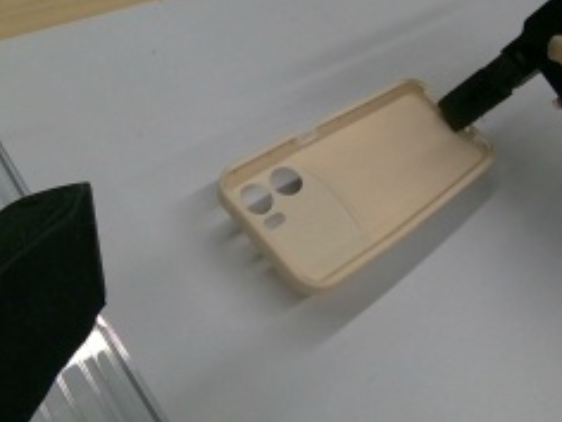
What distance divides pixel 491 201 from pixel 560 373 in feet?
0.37

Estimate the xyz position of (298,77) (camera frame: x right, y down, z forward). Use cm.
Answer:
(1.3, -9.4, 36.4)

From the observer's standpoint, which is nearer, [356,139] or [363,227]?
[363,227]

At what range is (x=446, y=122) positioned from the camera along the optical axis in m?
0.33

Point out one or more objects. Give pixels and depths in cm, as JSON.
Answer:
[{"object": "matt beige plastic phone case", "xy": [358, 189], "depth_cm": 29.6}]

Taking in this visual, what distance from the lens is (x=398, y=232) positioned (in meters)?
0.29

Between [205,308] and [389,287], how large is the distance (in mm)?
99

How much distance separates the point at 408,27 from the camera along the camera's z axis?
424 mm

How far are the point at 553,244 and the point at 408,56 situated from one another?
0.18m

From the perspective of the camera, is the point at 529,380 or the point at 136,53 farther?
the point at 136,53

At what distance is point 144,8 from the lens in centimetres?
37.6

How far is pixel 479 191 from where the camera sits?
33.4 centimetres

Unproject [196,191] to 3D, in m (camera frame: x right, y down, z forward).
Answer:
(-0.047, -0.011, 0.294)

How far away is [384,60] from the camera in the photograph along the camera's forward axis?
39.3 cm

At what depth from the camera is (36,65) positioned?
0.33 metres

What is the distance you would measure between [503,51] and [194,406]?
0.761 ft

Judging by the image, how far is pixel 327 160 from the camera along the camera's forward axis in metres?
0.30

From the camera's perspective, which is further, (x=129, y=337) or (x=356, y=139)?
(x=356, y=139)
